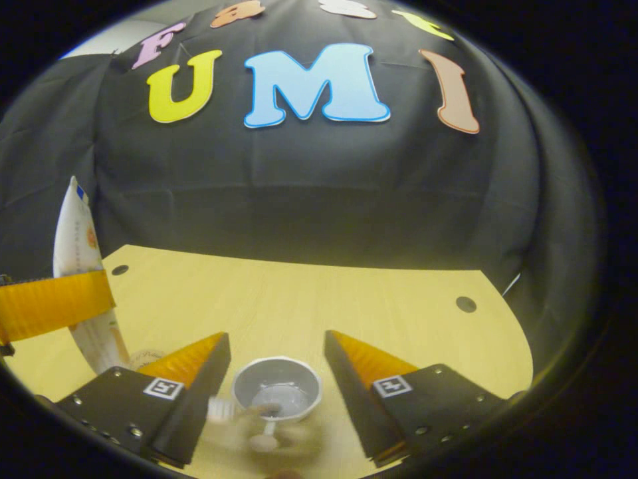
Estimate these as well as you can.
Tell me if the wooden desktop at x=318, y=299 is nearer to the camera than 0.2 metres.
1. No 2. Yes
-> 1. No
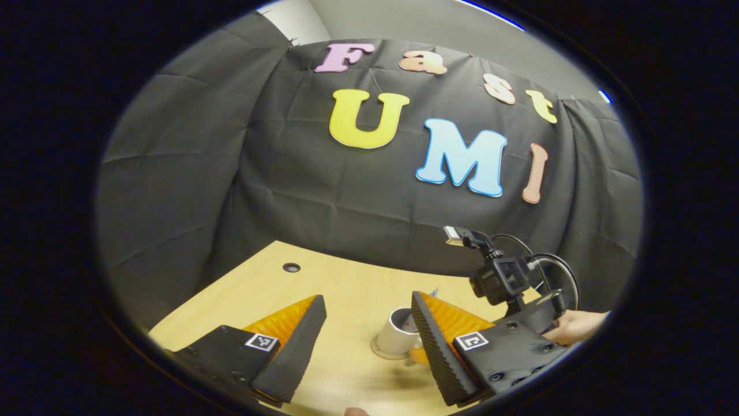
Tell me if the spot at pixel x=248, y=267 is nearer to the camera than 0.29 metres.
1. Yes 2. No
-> 2. No
